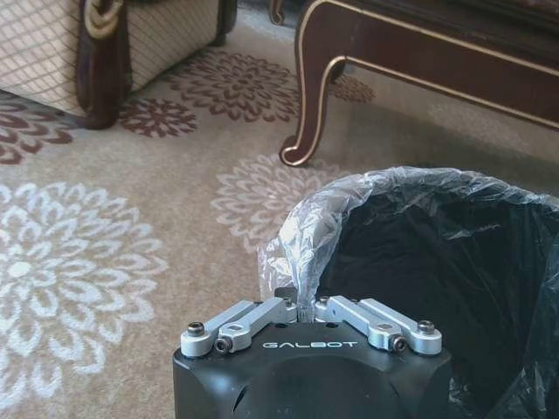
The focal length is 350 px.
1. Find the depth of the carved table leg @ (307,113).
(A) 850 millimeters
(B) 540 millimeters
A
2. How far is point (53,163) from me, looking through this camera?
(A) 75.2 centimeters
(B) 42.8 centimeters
A
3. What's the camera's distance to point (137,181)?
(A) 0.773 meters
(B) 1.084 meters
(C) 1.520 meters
A
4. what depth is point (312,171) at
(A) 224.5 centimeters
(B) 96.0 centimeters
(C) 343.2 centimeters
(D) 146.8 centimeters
B
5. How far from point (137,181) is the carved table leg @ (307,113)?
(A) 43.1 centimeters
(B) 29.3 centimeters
A
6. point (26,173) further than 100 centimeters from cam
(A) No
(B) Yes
A
